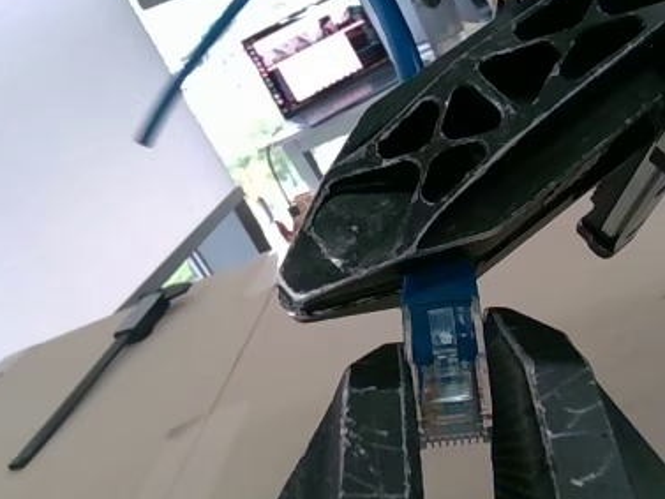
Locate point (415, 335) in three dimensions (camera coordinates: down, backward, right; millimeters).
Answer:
(12, -92, 11)

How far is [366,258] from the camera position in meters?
0.096

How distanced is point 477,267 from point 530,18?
0.127ft

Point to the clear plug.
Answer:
[452,378]

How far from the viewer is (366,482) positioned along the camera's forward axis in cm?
6.4

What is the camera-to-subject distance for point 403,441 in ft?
0.224

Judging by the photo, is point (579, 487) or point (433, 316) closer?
point (579, 487)

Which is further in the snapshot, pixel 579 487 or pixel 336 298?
pixel 336 298

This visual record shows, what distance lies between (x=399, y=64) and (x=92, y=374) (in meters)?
0.541

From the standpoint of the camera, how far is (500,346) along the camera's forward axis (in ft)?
0.281

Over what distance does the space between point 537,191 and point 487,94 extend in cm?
1.5

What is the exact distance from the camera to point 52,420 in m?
0.545

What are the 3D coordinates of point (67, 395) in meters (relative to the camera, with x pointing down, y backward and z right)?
(0.121, -0.573, -0.215)

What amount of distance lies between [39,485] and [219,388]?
13.8cm

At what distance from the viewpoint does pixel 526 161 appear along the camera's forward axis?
0.098 meters

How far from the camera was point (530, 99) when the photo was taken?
101 mm

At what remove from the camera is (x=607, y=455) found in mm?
62
